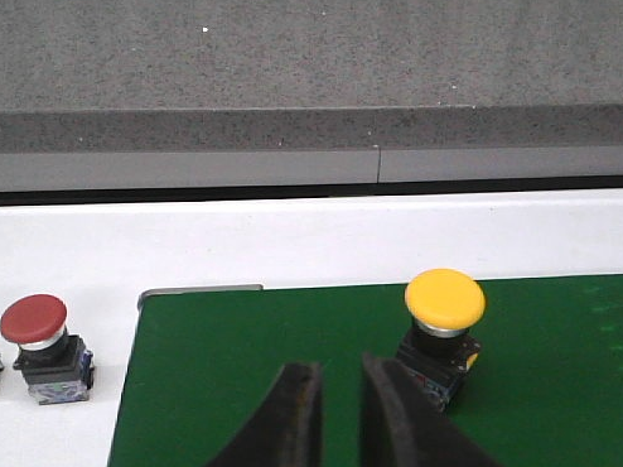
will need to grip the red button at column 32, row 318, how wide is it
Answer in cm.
Roughly 3.7 cm.
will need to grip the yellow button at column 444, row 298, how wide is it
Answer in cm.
Roughly 4.0 cm.
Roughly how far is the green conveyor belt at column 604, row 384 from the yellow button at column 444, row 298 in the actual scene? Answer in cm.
Roughly 11.6 cm.
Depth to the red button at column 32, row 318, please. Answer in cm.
Roughly 37.9 cm.
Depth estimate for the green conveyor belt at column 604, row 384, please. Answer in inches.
Roughly 13.9 in.
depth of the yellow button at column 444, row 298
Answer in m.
Roughly 0.315 m.
